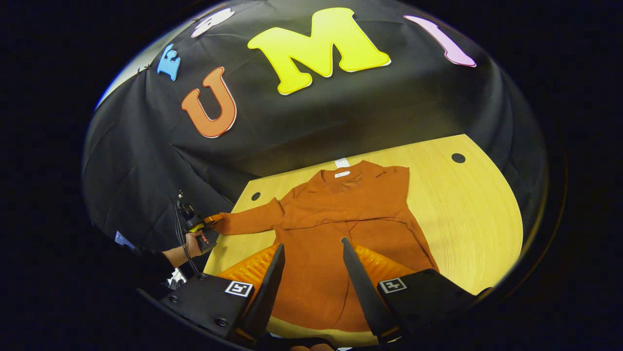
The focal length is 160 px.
range to the point at column 332, row 107: 43.2 cm
extra camera distance the point at column 232, row 233 compared to the point at column 375, row 247: 26.2 cm
the point at column 264, row 215 depth estimate: 57.8 cm
the point at column 205, row 206 camera distance: 82.5 cm
camera range to the point at column 263, row 106: 45.8 cm
camera range to the point at column 222, row 121: 51.2 cm
